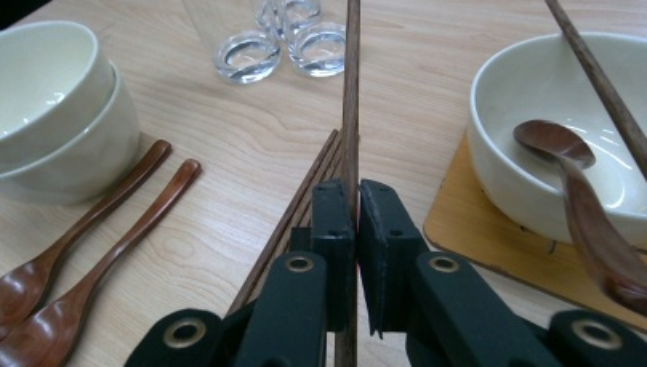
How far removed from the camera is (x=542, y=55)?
0.200 m

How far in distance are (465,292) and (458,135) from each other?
0.211 metres

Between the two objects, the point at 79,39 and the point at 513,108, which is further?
the point at 79,39

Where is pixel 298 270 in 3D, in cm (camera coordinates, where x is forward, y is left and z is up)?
(6.9, 0.5, -1.7)

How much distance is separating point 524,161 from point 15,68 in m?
0.354

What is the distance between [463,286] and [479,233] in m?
0.155

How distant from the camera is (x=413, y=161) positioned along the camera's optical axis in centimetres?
24.4

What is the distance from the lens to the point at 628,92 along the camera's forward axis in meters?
0.196

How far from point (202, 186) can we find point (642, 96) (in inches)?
10.88

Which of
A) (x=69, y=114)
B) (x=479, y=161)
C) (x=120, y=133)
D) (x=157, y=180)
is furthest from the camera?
(x=157, y=180)

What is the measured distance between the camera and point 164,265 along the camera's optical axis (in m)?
0.221

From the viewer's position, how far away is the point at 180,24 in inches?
15.62

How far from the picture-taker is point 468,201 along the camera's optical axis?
0.217 m

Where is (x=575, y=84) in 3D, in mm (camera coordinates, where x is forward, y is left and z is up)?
(208, -150, 59)

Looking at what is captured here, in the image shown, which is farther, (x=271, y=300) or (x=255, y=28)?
(x=255, y=28)

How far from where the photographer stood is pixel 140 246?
23.2cm

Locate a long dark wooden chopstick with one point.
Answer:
[349,90]

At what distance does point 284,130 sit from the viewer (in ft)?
0.910
